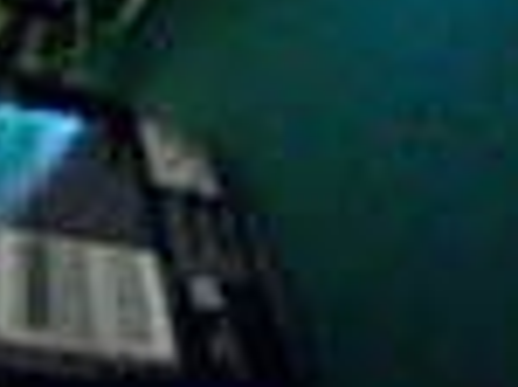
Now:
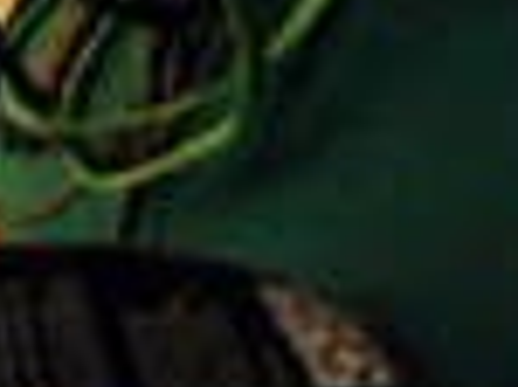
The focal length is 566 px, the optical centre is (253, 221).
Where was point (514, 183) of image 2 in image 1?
[233, 71]
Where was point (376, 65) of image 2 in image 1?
[171, 26]
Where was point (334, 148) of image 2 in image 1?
[146, 82]
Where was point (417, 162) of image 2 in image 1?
[187, 76]
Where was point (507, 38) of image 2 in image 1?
out of view
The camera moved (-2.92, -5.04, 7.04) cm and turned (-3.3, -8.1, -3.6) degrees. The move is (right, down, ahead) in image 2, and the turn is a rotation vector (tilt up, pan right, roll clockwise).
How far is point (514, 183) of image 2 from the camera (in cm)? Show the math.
In image 1: (233, 71)
Lens distortion: too large to triangulate
Estimated depth ≈ 10.3 cm
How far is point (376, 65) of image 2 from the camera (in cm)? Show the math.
In image 1: (171, 26)
Lens distortion: too large to triangulate
Estimated depth ≈ 14.4 cm
